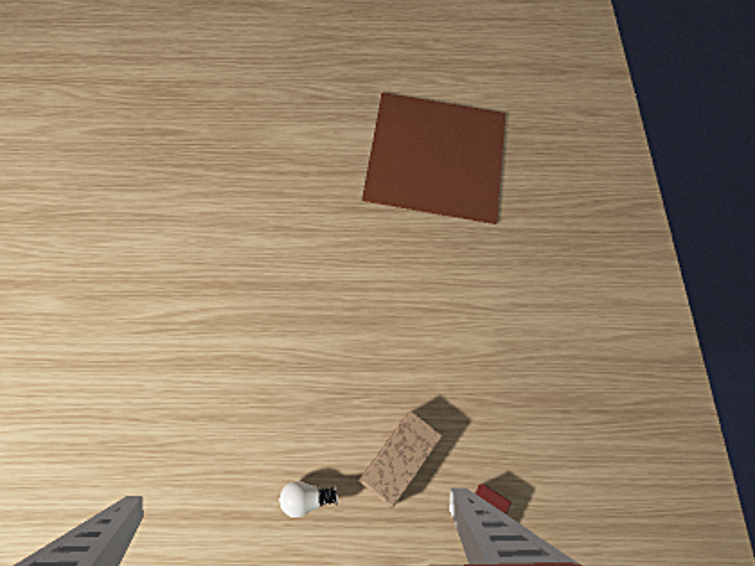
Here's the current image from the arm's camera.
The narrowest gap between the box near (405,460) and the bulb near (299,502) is 1.5 cm.
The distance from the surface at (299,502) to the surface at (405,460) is 7.0 cm.
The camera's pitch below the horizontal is 69°.
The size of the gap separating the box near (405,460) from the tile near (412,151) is 15.5 cm.
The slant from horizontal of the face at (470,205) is 0°.
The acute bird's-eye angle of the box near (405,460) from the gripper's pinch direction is 50°.
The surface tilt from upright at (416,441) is 90°.
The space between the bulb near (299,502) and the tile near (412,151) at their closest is 20.9 cm.
